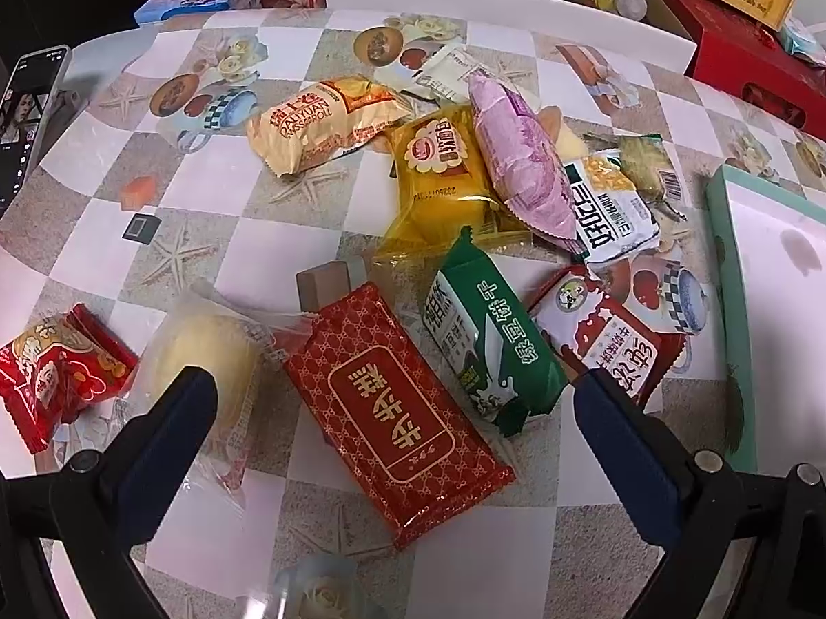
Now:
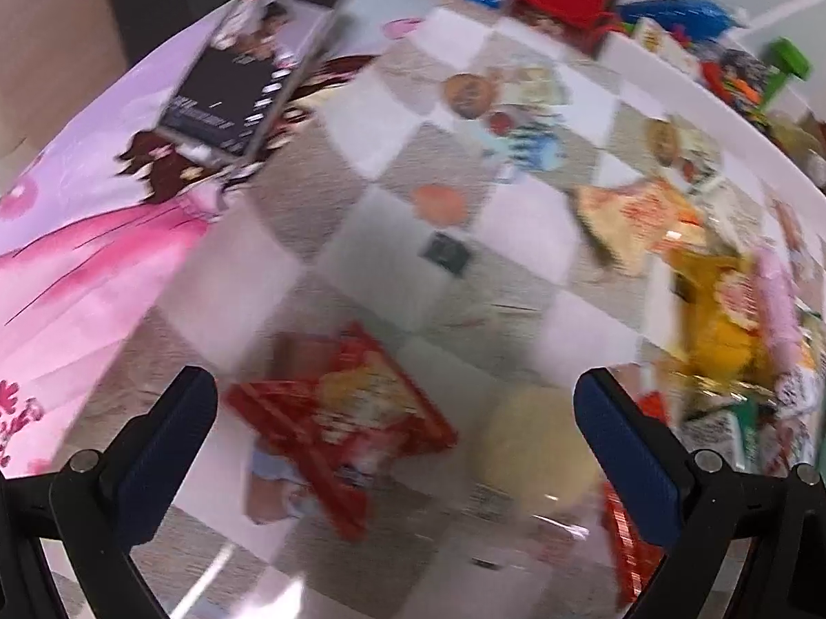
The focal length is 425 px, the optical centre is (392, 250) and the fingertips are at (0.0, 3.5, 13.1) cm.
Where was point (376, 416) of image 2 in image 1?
[35, 353]
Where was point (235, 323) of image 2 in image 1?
[6, 331]
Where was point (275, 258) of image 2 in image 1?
[26, 278]
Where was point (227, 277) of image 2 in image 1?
out of view
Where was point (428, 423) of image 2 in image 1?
[104, 360]
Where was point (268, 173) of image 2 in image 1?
[6, 220]
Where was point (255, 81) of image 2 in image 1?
[16, 159]
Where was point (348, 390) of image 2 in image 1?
[24, 341]
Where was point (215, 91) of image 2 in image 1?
out of view
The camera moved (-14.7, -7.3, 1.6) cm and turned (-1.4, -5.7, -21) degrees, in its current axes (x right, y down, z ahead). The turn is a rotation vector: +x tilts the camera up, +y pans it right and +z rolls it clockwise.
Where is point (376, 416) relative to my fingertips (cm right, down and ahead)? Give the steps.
Same point in image 1: (35, 353)
Lens distortion: too large to triangulate
Depth by eye ≈ 13.9 cm
Right of the camera ≈ -0.6 cm
Down from the camera ≈ 5.7 cm
Offset = (right, down, depth) - fingertips = (-0.6, 5.7, 13.9) - (0.0, 3.5, 13.1) = (-0.6, 2.2, 0.8) cm
Between the fingers? no
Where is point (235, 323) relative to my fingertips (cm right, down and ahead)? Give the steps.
Same point in image 1: (6, 331)
Lens distortion: too large to triangulate
Depth by eye ≈ 18.2 cm
Right of the camera ≈ -7.2 cm
Down from the camera ≈ 3.4 cm
Offset = (right, down, depth) - fingertips = (-7.2, 3.4, 18.2) - (0.0, 3.5, 13.1) = (-7.2, -0.1, 5.1) cm
Between the fingers? no
